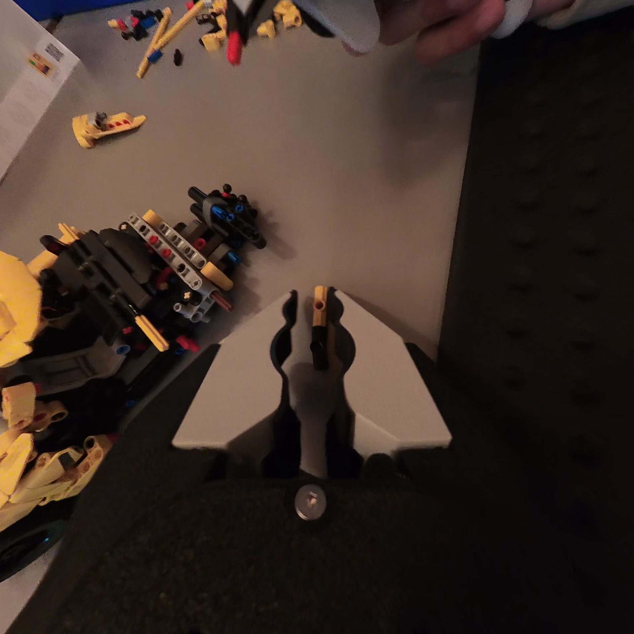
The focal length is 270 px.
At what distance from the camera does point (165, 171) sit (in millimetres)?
220

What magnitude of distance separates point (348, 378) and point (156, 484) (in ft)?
0.173

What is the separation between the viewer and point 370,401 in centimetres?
7.4

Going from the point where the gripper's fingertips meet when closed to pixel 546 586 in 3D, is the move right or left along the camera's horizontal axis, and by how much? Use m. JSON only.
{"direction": "right", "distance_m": 0.036}

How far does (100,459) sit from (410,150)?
0.849 feet

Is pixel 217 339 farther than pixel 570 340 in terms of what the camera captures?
Yes

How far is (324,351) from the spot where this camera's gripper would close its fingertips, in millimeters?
35

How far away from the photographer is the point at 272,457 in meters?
0.140

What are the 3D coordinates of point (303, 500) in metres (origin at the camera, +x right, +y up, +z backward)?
(-0.002, -0.035, -0.051)

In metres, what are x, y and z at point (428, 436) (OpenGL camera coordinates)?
(0.027, -0.029, -0.065)

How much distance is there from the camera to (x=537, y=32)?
160 mm

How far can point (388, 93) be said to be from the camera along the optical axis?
0.194 metres

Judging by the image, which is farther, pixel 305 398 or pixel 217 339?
pixel 217 339

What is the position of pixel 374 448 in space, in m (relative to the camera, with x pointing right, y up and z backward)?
(0.015, -0.034, -0.068)

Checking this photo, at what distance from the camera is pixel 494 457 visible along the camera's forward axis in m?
0.061

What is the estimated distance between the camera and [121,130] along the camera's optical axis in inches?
9.48

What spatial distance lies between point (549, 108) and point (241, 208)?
0.178 meters

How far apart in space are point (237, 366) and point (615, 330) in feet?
0.487

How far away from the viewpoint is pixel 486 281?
0.126m

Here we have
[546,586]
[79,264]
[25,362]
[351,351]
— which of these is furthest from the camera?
[79,264]

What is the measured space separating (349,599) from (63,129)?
418 millimetres

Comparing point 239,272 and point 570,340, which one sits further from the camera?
point 239,272

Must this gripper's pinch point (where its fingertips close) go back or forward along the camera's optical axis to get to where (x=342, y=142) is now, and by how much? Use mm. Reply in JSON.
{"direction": "forward", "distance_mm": 38}

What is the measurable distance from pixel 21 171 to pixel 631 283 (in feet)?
1.539

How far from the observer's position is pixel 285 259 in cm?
17.3

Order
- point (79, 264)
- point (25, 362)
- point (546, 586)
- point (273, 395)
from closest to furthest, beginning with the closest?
point (546, 586) → point (273, 395) → point (25, 362) → point (79, 264)

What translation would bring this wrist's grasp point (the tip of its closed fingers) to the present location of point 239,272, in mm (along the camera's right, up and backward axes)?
(-52, 15, -25)
